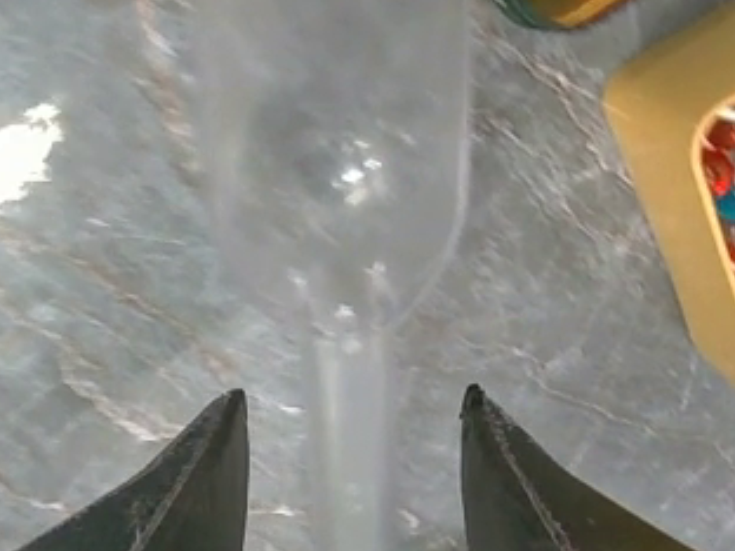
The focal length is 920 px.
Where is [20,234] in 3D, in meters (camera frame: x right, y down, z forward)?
(-0.090, -0.011, 0.240)

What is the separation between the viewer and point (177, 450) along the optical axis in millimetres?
120

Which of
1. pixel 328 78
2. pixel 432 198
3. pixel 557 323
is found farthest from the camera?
pixel 557 323

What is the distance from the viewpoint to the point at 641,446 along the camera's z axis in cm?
31.4

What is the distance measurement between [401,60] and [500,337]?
0.09 metres

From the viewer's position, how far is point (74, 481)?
27.4 cm

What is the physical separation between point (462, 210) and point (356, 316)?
4.3 centimetres

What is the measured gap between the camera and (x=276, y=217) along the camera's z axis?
0.828 ft

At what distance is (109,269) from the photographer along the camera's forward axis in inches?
9.79

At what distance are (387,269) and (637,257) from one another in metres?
0.08

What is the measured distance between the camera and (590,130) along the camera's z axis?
26.1 centimetres

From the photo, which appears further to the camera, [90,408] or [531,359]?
[531,359]

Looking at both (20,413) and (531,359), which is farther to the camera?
(531,359)

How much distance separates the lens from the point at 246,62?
233mm

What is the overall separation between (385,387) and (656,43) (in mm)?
126

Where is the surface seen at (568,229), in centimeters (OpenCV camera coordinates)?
(6.0, -1.3, 27.3)

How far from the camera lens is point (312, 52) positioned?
0.773ft
